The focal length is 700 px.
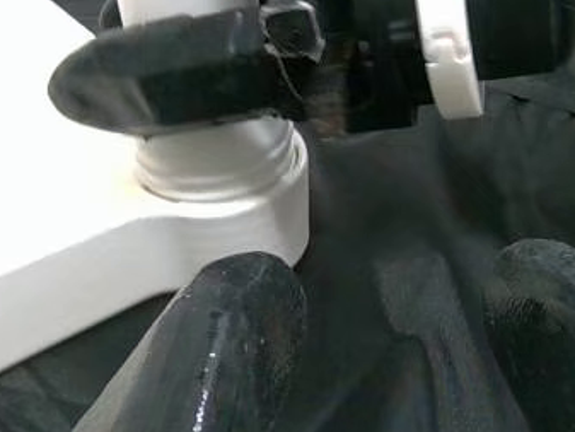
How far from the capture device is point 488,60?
0.539 ft

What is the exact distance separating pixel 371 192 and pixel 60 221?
0.11 meters

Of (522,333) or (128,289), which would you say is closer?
(522,333)

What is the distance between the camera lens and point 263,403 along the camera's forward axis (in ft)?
0.25

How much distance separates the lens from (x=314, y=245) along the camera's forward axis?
240mm

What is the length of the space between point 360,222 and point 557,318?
0.17 meters

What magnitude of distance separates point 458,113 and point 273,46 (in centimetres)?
4.8

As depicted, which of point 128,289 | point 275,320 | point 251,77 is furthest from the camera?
point 128,289

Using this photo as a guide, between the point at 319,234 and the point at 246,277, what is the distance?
6.33 inches

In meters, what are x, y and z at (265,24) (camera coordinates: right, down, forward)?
(-0.004, -0.039, 0.143)

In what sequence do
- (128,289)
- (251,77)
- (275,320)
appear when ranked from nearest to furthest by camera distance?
(275,320), (251,77), (128,289)

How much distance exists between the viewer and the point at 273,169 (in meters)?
0.20

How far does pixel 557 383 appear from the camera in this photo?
0.242ft

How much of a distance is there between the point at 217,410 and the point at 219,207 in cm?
13.4

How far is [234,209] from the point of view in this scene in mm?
195

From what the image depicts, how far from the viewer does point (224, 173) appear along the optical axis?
19.1 cm

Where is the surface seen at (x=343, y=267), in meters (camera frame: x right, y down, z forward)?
(0.019, 0.017, 0.231)

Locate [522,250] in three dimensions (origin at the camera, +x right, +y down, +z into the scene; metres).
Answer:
(0.032, 0.005, 0.092)

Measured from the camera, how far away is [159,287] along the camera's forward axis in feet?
0.69

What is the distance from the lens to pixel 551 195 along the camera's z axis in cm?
24.9

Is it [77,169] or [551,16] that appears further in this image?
[77,169]

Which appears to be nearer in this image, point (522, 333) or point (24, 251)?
point (522, 333)
